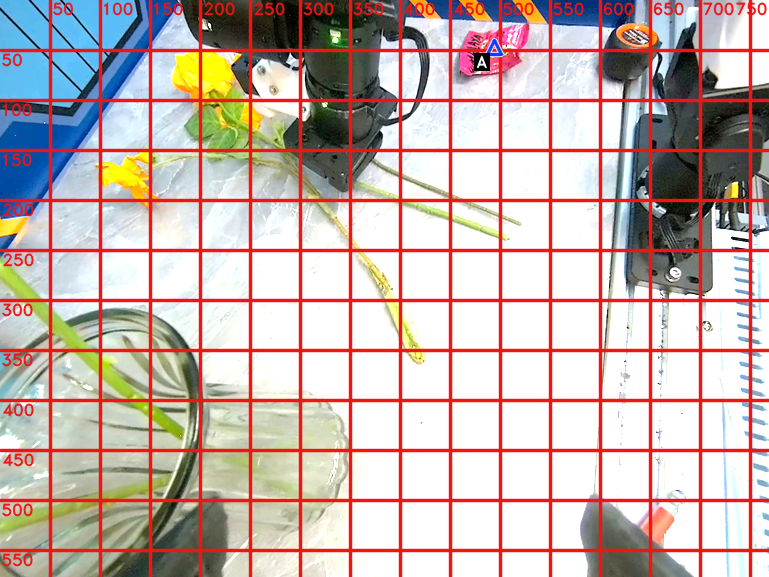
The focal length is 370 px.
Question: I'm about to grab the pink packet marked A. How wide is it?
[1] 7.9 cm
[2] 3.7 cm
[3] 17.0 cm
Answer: 1

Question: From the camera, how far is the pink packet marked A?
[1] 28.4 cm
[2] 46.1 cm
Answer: 2

